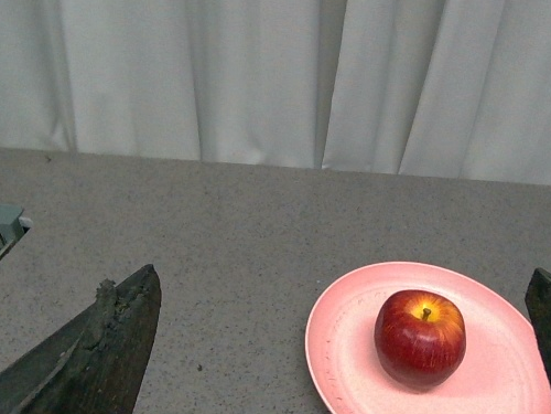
**Question:** Teleop here, how wide is the apple so I can set the jaws?
**Answer:** 75 mm

**Question:** I'd like the distance from the camera to the plate at [492, 410].
**Answer:** 376 mm

